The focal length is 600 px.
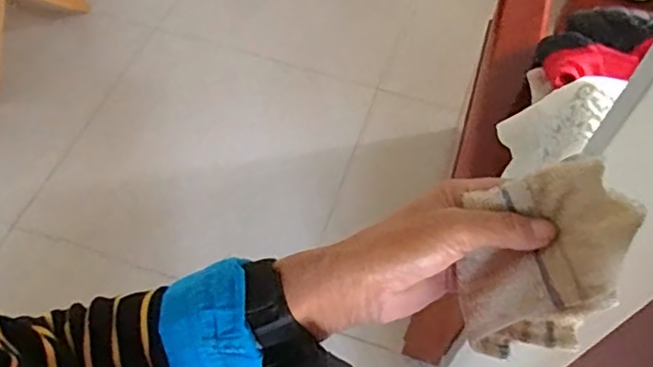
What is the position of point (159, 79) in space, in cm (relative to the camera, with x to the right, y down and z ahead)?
(-52.0, -32.4, 187.1)

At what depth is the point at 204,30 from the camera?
6.534 feet

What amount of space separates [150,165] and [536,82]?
1121 mm

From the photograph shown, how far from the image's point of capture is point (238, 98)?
1877 millimetres

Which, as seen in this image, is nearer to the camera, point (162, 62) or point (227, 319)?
point (227, 319)

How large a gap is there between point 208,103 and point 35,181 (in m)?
0.536

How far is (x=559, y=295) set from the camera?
324mm

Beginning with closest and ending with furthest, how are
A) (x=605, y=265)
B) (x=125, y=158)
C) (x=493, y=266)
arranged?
(x=605, y=265)
(x=493, y=266)
(x=125, y=158)

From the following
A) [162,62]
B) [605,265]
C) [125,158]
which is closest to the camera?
[605,265]

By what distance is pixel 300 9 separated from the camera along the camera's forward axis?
210.6 cm

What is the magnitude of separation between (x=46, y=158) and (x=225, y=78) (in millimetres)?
580

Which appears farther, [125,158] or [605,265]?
[125,158]

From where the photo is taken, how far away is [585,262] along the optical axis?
1.054 feet

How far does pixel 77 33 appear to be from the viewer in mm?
1882

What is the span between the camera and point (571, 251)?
0.328 meters

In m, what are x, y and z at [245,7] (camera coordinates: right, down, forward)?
(-0.281, -0.610, 2.066)

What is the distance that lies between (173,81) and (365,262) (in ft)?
5.491

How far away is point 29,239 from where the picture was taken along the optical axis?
154.5 cm

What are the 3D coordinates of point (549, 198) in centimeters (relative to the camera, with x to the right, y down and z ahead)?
(12.6, 0.8, 33.9)

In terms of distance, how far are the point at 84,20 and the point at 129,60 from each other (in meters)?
0.199

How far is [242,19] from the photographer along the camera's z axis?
205.4 cm

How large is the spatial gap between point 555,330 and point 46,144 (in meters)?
1.676

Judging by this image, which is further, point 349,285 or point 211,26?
point 211,26
